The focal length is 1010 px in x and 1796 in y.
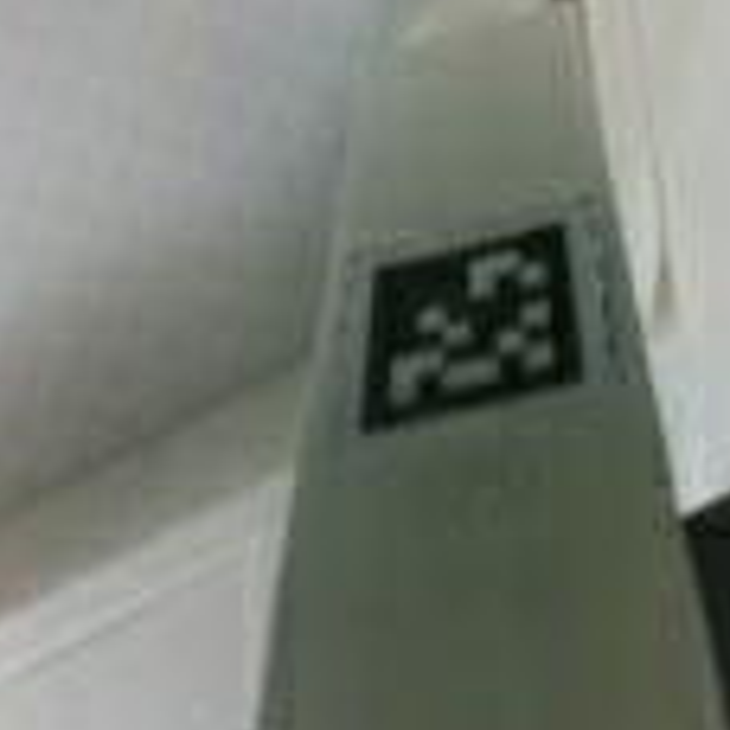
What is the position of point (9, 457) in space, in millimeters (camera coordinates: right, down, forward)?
(-69, 10, 205)

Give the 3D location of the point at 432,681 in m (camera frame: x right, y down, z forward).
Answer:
(0.005, 0.012, 0.070)

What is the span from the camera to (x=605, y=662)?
2.64 inches

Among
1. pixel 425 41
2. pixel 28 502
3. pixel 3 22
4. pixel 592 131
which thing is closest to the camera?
pixel 592 131

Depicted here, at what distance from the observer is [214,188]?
7.48 inches

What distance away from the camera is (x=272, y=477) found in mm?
178

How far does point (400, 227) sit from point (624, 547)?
0.046m

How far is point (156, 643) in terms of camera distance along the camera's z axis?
0.606ft

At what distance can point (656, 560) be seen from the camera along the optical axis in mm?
72

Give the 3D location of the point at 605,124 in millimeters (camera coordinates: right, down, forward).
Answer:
(38, -21, 157)

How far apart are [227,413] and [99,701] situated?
0.037 m

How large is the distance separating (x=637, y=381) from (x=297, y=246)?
0.112 metres

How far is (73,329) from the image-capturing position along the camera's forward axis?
0.198 metres

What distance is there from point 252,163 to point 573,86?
0.077 metres

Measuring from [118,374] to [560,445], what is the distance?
0.133 m

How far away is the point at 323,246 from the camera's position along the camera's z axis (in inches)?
7.53

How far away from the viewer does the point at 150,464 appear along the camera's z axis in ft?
0.649

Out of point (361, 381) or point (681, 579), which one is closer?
point (681, 579)

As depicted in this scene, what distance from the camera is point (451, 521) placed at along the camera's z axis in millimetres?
80

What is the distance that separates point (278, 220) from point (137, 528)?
40 millimetres

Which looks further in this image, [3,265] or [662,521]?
[3,265]

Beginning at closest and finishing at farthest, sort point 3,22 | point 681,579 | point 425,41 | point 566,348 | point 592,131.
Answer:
point 681,579, point 566,348, point 592,131, point 425,41, point 3,22

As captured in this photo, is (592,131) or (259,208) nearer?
(592,131)
